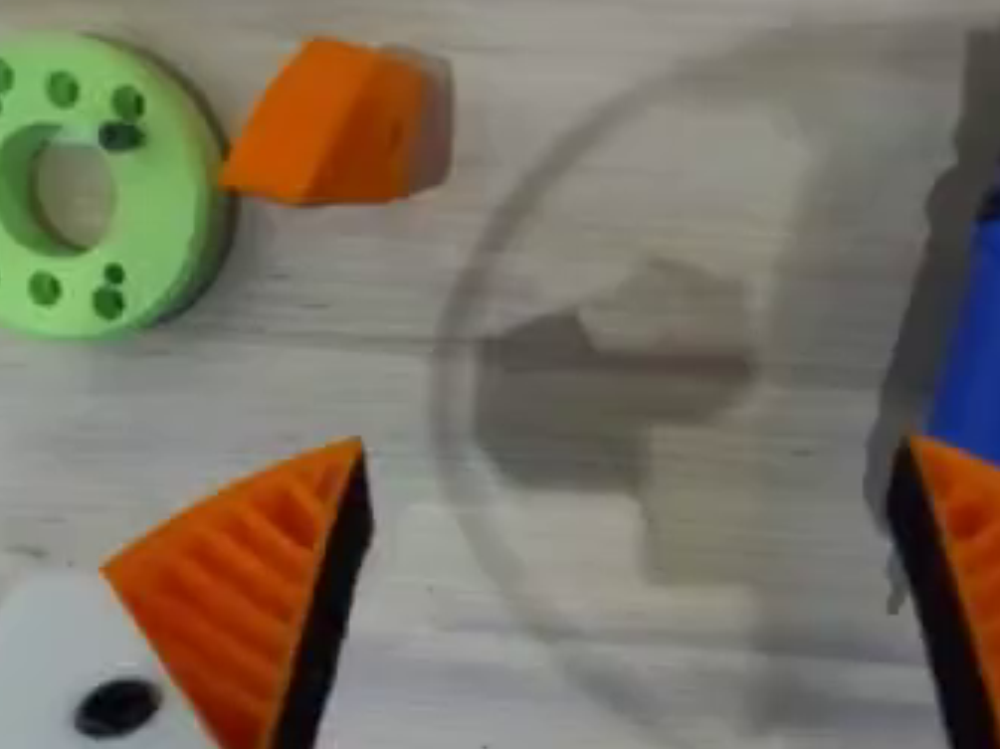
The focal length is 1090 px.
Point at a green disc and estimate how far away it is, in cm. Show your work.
Pixel: (46, 91)
Opposite edges: (68, 34), (68, 335)
Apparent size = 335 - 34 = 301 px
True size ~ 8.5 cm
Depth = focal length * true size / apparent size = 1090 * 8.5 / 301 = 30.8 cm
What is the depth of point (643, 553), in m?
0.348
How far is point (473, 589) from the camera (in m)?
0.354
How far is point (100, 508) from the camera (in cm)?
35.6
